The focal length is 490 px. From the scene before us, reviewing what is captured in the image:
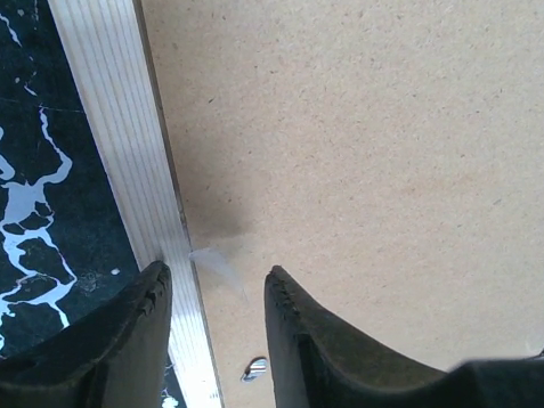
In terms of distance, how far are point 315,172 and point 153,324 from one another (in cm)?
7.0

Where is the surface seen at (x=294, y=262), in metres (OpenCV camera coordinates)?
(0.008, 0.021, 0.179)

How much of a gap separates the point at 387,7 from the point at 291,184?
0.182ft

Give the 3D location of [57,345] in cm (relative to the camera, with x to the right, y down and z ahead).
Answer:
(-3.6, 2.4, 7.9)

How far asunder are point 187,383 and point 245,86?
0.449 feet

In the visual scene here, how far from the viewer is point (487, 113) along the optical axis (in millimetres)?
156

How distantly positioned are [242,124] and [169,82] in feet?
0.077

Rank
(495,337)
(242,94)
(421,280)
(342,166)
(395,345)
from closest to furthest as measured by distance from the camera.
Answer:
(242,94)
(342,166)
(421,280)
(395,345)
(495,337)

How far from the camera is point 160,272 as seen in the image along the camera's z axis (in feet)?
0.417

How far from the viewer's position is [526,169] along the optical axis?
0.596 ft

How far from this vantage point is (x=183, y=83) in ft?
0.381

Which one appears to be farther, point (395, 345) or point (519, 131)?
point (395, 345)

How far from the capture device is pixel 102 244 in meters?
0.159

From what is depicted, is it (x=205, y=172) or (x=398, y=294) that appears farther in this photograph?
(x=398, y=294)

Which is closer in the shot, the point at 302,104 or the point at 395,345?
the point at 302,104

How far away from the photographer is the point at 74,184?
0.456ft

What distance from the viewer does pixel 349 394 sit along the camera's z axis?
4.8 cm

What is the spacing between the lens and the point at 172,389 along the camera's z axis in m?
0.246

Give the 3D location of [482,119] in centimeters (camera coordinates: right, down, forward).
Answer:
(6.4, -2.6, 15.7)

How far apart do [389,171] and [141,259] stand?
0.269 ft

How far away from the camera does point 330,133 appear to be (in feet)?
0.464

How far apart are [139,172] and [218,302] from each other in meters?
0.075

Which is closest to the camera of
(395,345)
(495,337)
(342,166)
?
(342,166)
